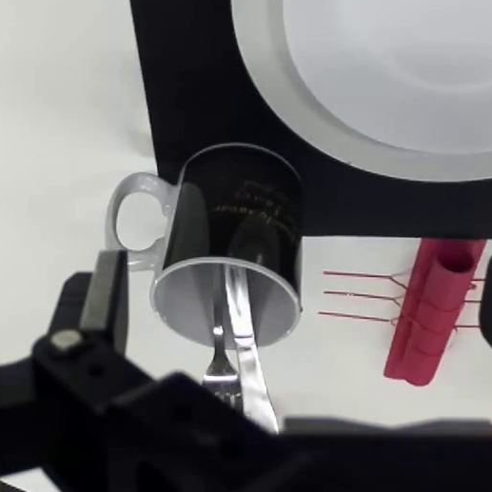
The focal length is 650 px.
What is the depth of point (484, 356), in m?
0.559
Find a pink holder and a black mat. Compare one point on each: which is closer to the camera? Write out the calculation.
Pink holder: at (435, 309), depth ≈ 48.1 cm
Black mat: at (186, 23), depth ≈ 36.6 cm
Comparison: 36.6 < 48.1
Closer: black mat
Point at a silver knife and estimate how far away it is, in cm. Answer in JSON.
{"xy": [248, 361], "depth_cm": 39.8}
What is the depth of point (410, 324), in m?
0.527
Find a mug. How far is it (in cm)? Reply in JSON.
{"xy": [243, 209], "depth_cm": 37.6}
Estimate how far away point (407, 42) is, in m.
0.345
